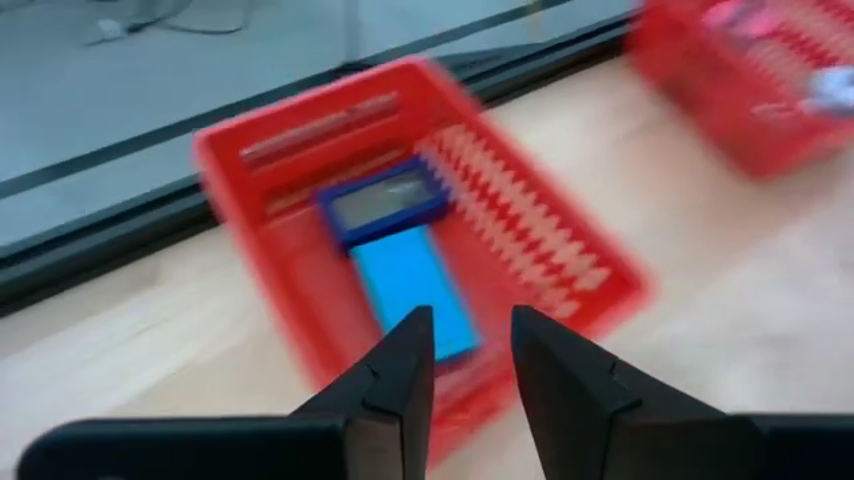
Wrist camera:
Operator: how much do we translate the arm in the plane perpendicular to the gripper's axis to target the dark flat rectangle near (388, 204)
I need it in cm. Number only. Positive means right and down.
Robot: (-3.1, -0.1)
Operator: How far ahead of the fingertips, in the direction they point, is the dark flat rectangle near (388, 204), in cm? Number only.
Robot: 11.1
